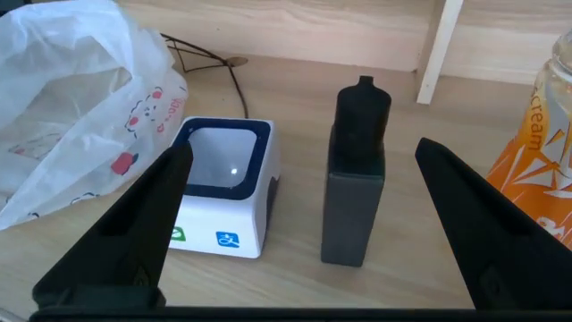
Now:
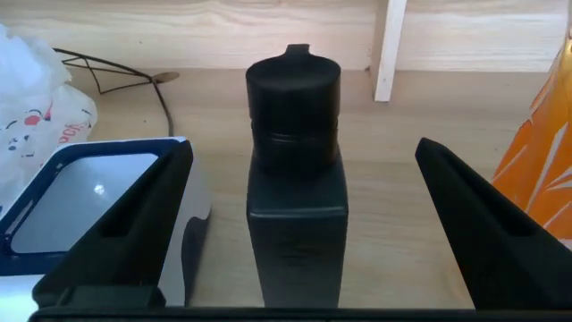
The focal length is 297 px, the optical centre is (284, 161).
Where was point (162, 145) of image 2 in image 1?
[255, 125]
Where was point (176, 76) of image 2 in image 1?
[245, 61]
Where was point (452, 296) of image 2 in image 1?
[449, 254]
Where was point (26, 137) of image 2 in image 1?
[154, 107]
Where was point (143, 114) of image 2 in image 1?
[221, 93]
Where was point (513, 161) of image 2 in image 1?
[500, 164]
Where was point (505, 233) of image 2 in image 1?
on the gripper
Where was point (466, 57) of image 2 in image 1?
[509, 69]
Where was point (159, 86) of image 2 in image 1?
[233, 69]
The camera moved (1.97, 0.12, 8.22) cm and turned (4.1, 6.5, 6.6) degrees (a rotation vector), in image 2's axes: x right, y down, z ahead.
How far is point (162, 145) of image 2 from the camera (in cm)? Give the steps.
Same point in image 1: (255, 125)
Lens distortion: small
With the camera's turn undone = (255, 125) rotated by (-4.1, -6.5, -6.6) degrees = (218, 151)
Parallax in x = 218 - 162 = 56 px
Pixels from centre = 218 - 284 = -66 px
Depth = (focal length * move right - pixels from centre * move ahead) / parallax = (297 * 1.97 - (-66) * 8.22) / 56 = (585.09 - (-542.52)) / 56 = 1127.61 / 56 = 20.1 cm
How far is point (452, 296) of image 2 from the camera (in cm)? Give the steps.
Same point in image 1: (449, 254)
Lens distortion: small
With the camera's turn undone = (449, 254) rotated by (-4.1, -6.5, -6.6) degrees = (421, 255)
Parallax in y = 255 - 296 = -41 px
Pixels from centre = 255 - 161 = 94 px
Depth = (focal length * move down - pixels from centre * move ahead) / parallax = (297 * 0.12 - 94 * 8.22) / (-41) = (35.64 - 772.68) / (-41) = -737.04 / (-41) = 18.0 cm
